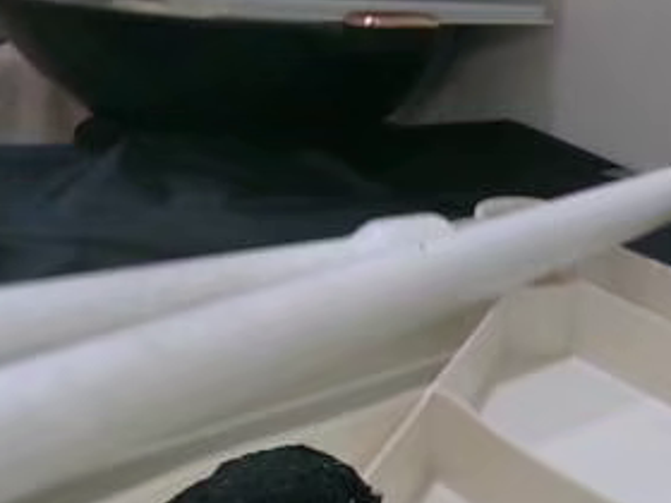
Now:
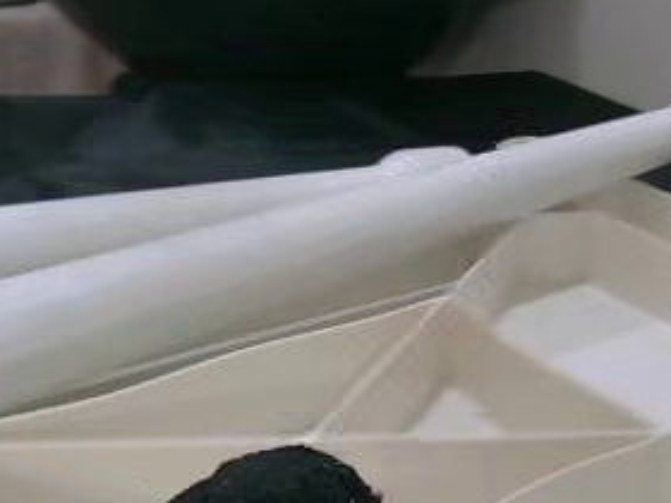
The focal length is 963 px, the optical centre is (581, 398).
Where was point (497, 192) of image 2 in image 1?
[480, 268]
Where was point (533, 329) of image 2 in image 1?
[517, 409]
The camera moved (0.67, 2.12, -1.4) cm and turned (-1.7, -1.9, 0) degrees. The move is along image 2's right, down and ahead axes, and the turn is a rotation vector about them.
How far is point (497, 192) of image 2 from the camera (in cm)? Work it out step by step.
In image 1: (480, 268)
Lens distortion: small
Corrected for the turn = (480, 268) rotated by (1.7, 1.9, 0) degrees = (512, 239)
Shift in y = 239 - 192 = 47 px
Pixels from centre = 239 - 398 = -159 px
Depth = (focal length × move down - pixels from centre × move ahead) / shift = (963 × 2.12 - (-159) × (-1.4)) / 47 = (2041.56 - 222.6) / 47 = 1818.96 / 47 = 38.7 cm
